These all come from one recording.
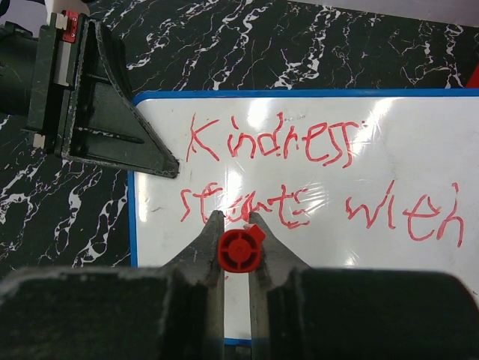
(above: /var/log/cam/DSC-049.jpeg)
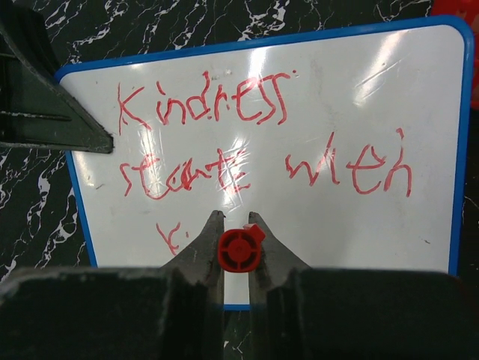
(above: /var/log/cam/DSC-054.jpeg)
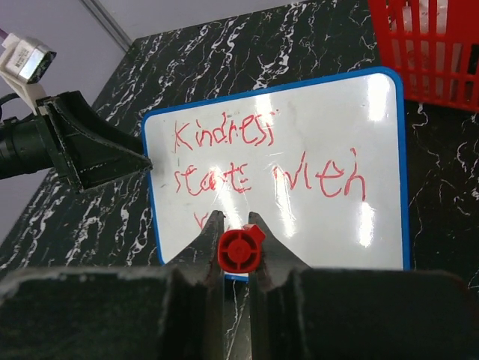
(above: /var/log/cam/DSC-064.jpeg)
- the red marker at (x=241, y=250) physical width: 1.4 cm
